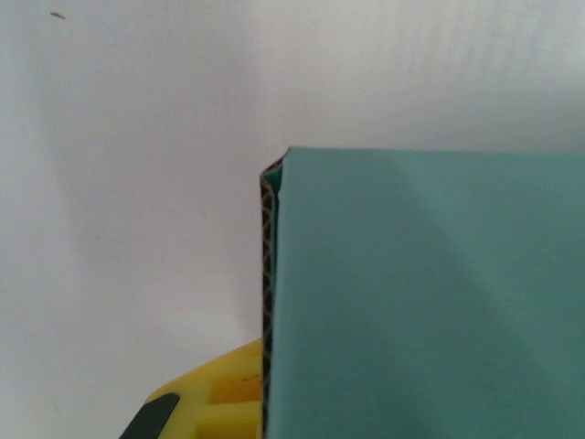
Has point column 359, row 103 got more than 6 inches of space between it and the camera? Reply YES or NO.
NO
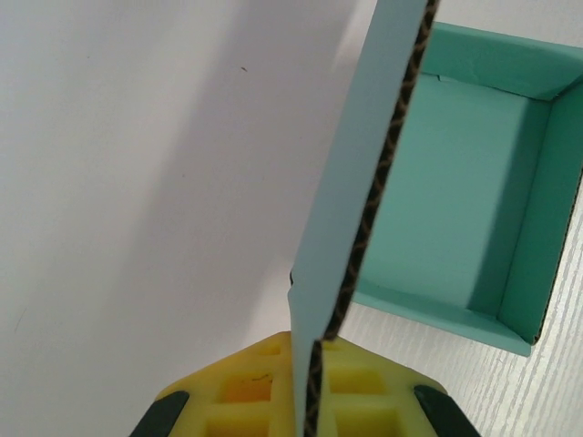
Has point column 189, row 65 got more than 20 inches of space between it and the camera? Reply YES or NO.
NO
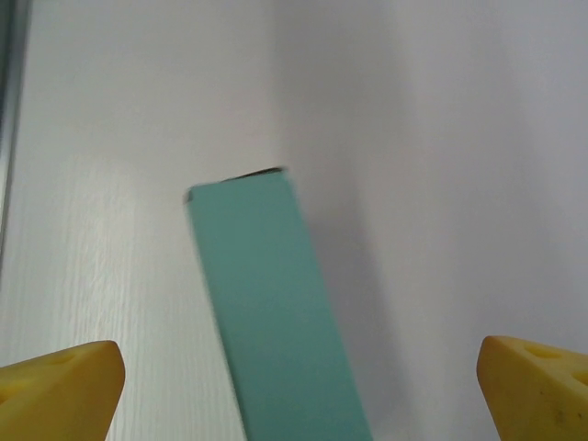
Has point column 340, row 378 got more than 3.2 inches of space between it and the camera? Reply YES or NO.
YES
